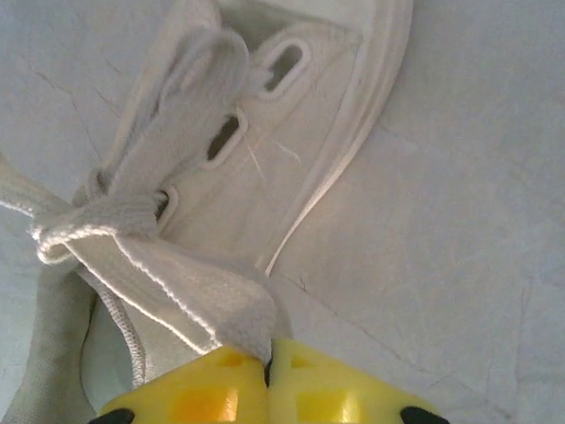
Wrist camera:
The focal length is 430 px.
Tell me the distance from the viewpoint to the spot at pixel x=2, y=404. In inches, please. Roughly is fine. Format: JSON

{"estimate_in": 10}

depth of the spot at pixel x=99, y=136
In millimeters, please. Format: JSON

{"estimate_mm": 228}

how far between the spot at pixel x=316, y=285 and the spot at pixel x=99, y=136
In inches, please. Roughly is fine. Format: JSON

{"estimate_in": 6}

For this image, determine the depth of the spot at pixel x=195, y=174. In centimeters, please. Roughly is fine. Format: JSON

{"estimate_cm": 14}

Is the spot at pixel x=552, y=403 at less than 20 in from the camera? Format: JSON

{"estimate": true}

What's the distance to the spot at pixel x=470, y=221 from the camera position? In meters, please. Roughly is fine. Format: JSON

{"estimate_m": 0.18}

